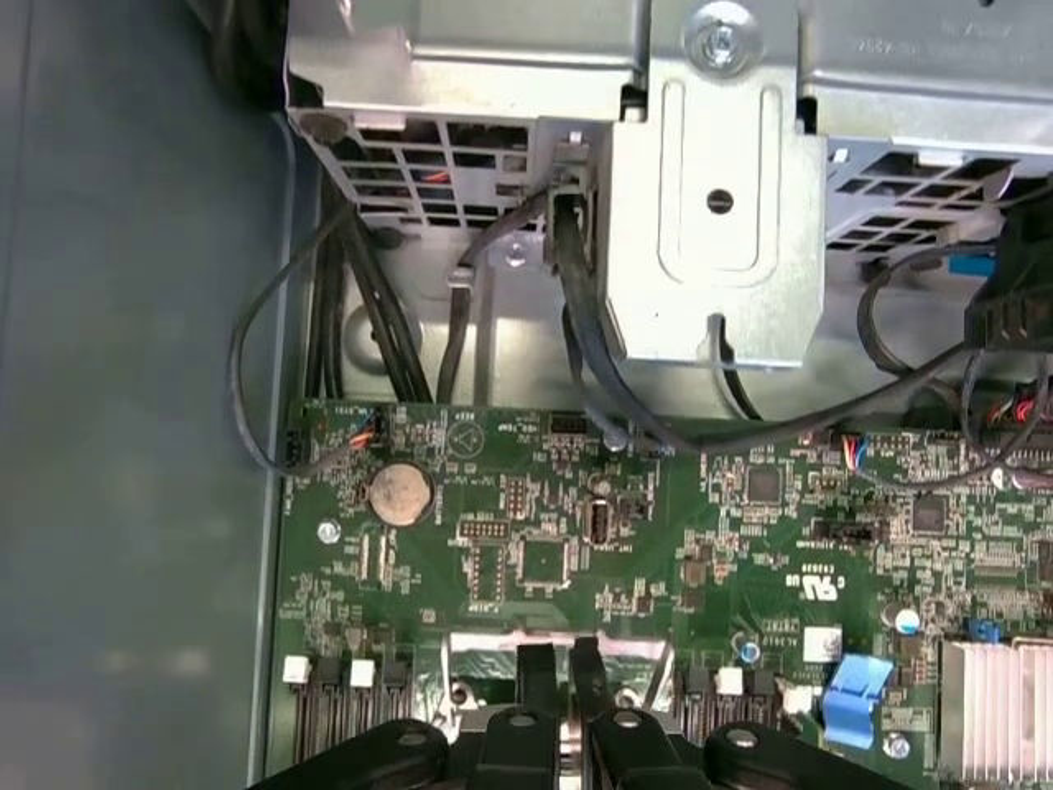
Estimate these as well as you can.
**Distance of the finned silver heatsink from the lens?**
21 centimetres

**What is the length of the blue connector at <853, 692> at its widest or tallest, whichever is longer?**
3 centimetres

**So how far away from us is the blue connector at <853, 692> in this picture?**
22 centimetres

**Before I pick it up, is the blue connector at <853, 692> wider than 3 centimetres? Return a boolean.**
False

